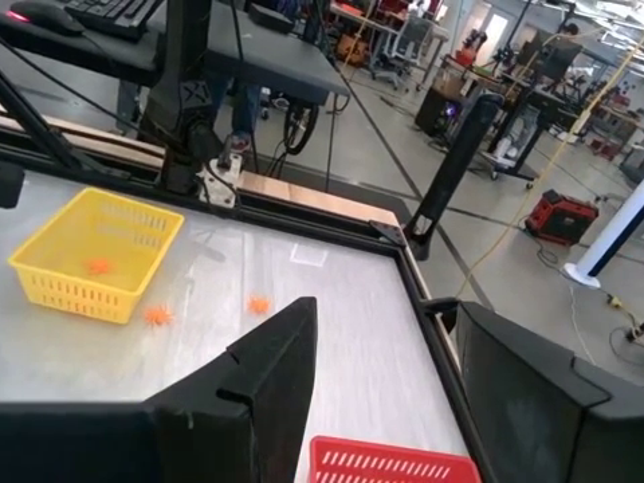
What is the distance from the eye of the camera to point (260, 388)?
0.06m

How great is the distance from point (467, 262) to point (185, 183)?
7.902 feet

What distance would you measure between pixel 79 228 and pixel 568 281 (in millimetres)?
3269

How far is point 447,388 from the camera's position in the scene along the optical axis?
1.700 ft

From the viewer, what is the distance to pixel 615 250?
112.99 inches

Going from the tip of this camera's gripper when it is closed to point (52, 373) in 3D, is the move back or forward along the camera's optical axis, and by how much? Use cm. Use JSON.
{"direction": "forward", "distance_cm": 27.3}

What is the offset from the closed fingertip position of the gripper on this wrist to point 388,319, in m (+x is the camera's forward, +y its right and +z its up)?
(0.488, 0.074, -0.090)

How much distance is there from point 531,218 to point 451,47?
2317 mm

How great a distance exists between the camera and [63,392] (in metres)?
0.37

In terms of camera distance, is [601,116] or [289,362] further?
[601,116]

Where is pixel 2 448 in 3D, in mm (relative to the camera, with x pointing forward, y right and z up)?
(37, -26, -17)

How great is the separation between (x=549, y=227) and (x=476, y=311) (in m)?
3.76

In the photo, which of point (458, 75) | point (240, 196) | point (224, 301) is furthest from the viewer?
point (458, 75)

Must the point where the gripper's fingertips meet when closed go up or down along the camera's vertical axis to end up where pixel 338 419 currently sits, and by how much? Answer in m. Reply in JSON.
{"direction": "down", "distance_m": 0.162}

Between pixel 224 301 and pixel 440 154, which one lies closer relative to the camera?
pixel 224 301

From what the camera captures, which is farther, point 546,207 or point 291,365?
point 546,207

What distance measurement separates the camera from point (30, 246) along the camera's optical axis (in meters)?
0.41

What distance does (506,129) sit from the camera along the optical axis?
4027 millimetres

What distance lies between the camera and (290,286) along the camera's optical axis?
0.59m

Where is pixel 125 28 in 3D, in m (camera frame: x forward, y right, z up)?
(0.925, -0.407, 0.441)

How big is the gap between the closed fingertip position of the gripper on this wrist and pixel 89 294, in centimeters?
38.5

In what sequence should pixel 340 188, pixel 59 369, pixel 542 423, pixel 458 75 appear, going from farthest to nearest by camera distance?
pixel 458 75
pixel 340 188
pixel 59 369
pixel 542 423

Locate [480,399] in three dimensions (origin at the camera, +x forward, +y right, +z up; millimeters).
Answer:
(86, 32, -32)

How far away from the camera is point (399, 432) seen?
0.45 meters

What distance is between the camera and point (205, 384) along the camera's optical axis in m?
0.06

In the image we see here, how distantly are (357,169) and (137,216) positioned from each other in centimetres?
296.7

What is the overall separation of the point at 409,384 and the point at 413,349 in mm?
64
